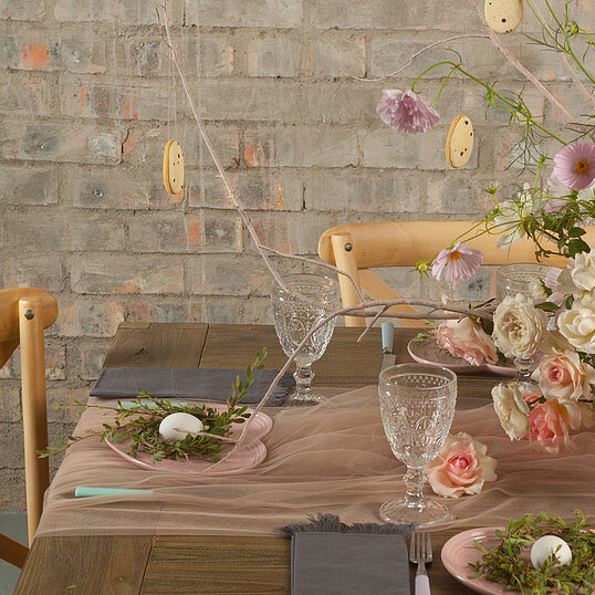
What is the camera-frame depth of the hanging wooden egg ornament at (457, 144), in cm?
168.3
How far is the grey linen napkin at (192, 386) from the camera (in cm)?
165.9
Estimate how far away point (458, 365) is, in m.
1.819
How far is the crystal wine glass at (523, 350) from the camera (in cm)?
171.5
